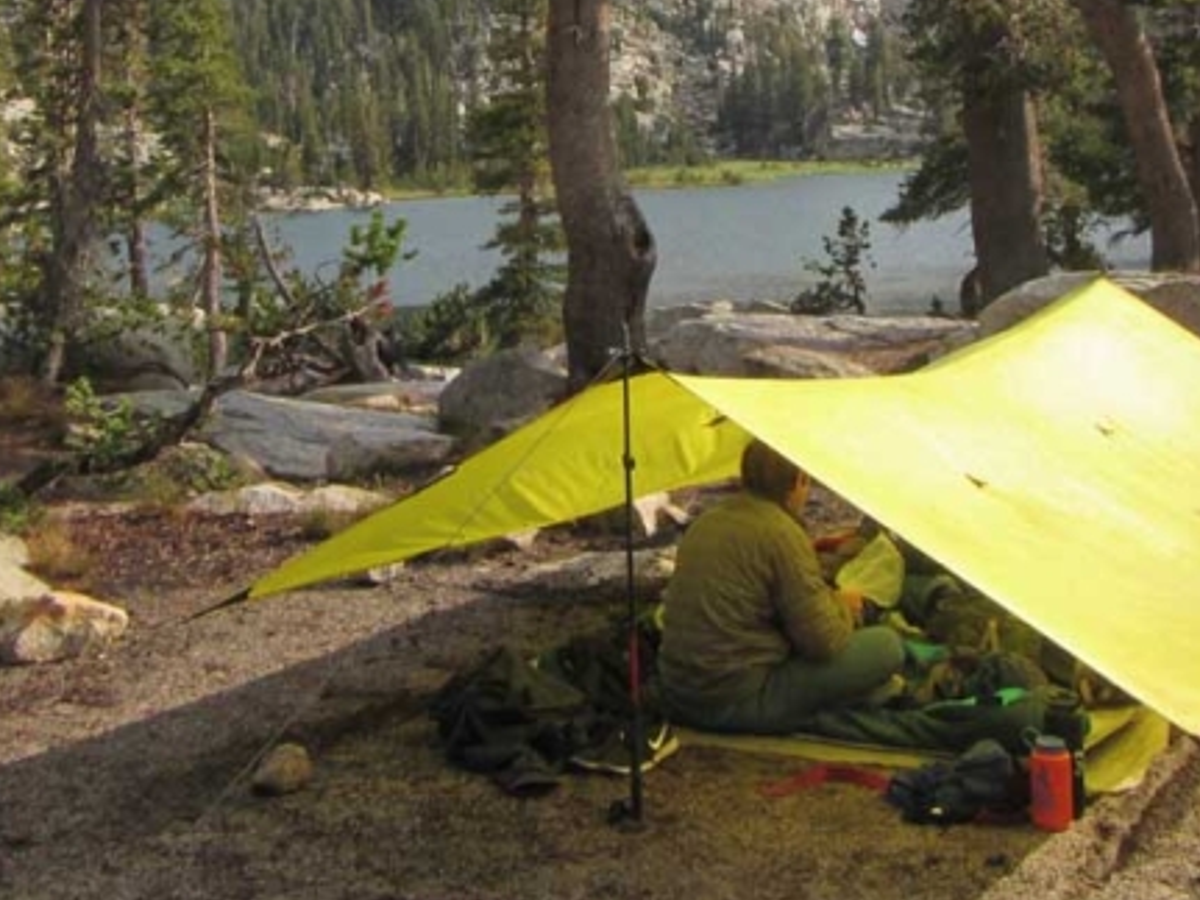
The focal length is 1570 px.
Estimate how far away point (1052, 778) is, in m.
5.07
